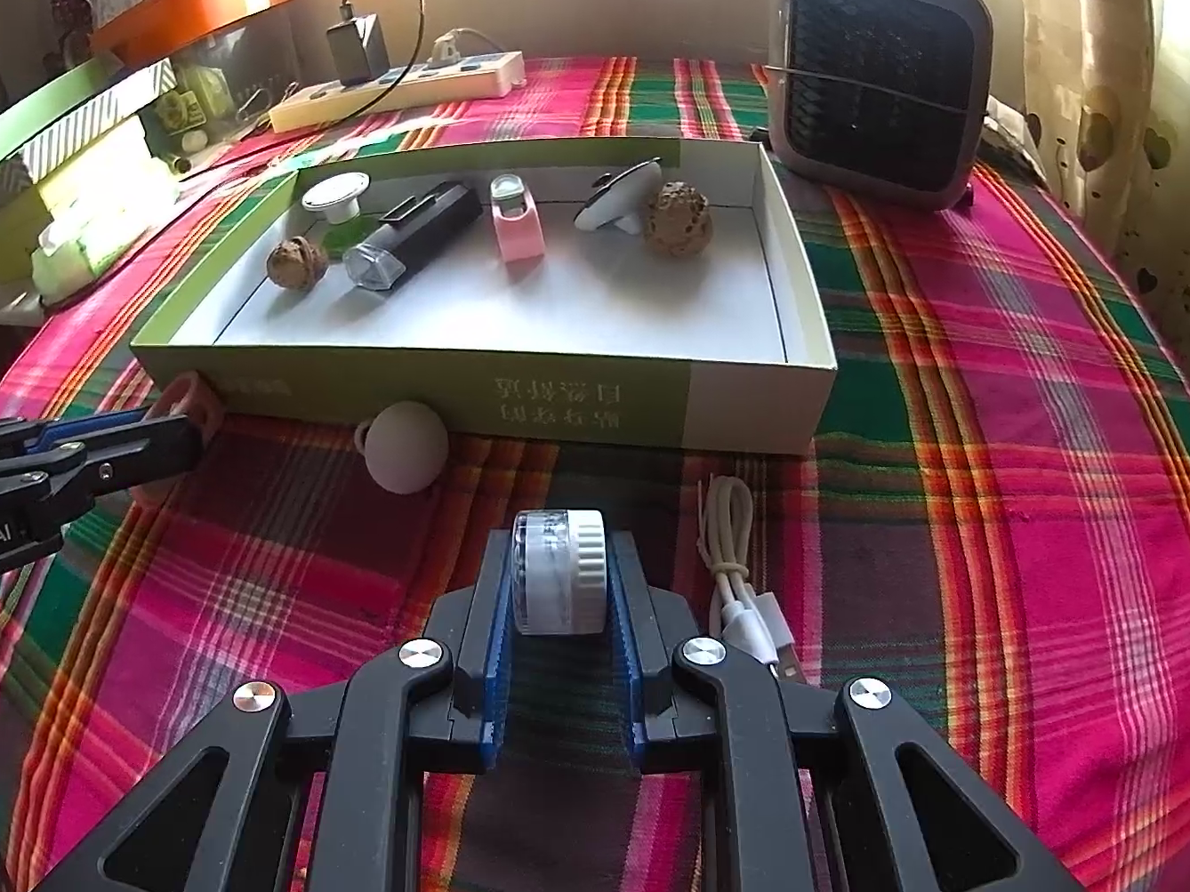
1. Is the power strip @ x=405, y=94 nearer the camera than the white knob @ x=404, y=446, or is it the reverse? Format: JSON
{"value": "white knob"}
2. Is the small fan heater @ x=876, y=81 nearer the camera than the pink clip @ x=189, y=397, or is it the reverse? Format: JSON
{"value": "pink clip"}
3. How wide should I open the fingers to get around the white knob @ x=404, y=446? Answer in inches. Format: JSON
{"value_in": 1.0}
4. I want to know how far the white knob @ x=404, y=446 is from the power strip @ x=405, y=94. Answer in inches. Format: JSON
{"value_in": 16.0}
